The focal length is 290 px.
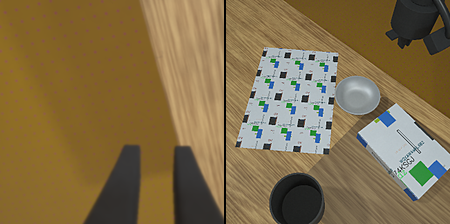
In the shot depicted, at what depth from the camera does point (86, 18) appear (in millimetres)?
814

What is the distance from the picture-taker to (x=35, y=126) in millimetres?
1052

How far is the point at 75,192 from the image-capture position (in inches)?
47.59

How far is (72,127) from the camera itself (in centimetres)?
103.4

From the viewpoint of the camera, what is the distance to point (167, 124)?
3.194 feet

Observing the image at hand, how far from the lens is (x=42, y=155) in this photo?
1122 millimetres

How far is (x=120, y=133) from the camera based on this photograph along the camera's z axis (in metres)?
1.02

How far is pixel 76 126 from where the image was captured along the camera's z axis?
3.370 ft

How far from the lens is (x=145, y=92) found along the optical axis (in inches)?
36.17
